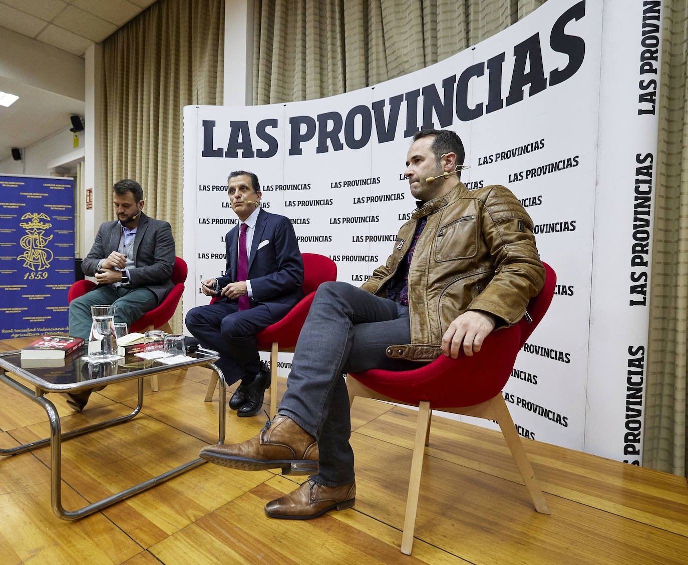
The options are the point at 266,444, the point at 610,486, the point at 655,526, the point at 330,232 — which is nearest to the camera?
the point at 266,444

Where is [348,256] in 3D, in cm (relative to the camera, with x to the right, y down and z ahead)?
(3, -19, 279)

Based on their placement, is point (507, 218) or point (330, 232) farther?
point (330, 232)

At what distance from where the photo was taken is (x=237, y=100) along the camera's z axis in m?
3.47

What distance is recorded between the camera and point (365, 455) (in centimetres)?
163

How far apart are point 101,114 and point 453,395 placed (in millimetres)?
5940

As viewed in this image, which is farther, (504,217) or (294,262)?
(294,262)

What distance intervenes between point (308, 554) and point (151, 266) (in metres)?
2.07

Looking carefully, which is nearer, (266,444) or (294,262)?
(266,444)

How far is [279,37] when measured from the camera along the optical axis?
3.30m

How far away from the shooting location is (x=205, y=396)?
230 centimetres

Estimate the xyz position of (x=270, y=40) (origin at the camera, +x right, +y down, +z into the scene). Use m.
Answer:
(-0.65, -2.15, 3.44)

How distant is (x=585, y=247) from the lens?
166 centimetres

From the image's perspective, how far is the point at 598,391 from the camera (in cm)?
158

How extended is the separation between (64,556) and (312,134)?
8.88 feet

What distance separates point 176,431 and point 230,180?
1.41m

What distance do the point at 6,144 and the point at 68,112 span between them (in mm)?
3039

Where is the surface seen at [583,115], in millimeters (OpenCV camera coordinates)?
(1027, -719, 1665)

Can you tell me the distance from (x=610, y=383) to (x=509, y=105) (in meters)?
1.40

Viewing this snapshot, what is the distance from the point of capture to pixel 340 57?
3.05m

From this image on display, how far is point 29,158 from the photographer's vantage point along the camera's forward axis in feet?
25.3

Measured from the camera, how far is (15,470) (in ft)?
4.75

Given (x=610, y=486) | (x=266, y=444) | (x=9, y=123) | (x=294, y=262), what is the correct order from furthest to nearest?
(x=9, y=123), (x=294, y=262), (x=610, y=486), (x=266, y=444)
